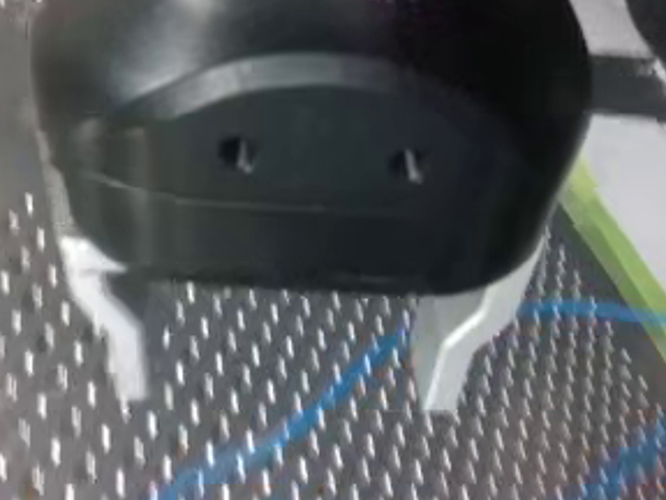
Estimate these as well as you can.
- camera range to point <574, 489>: 36 centimeters
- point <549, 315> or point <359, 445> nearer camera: point <359, 445>
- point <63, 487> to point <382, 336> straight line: 16 centimeters
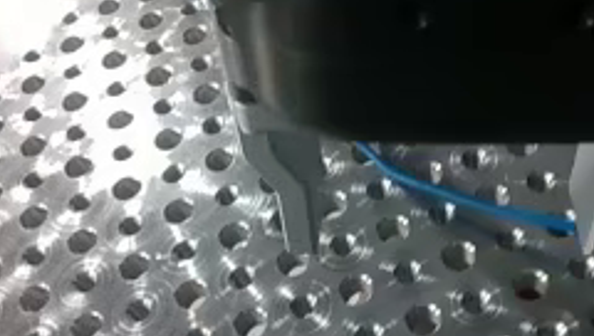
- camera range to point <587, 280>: 18 centimeters
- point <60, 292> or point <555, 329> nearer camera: point <555, 329>
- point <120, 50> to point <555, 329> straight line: 18 centimeters
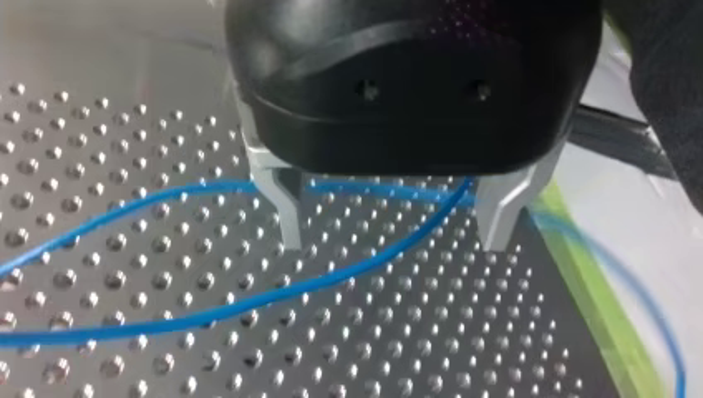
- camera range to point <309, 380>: 24 centimeters
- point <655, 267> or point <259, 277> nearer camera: point <259, 277>
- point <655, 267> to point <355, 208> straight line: 30 centimeters
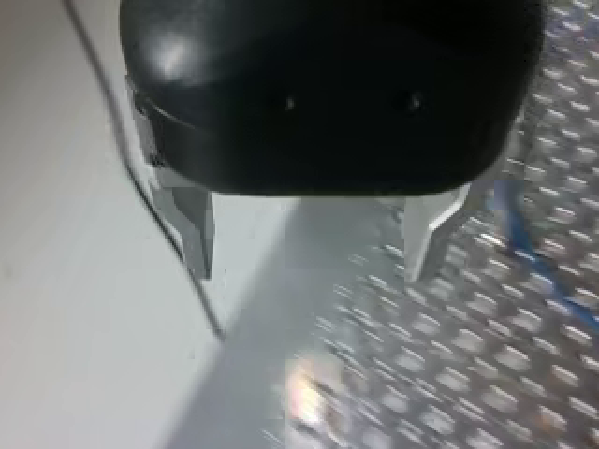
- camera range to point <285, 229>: 33 centimeters
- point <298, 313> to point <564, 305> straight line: 13 centimeters
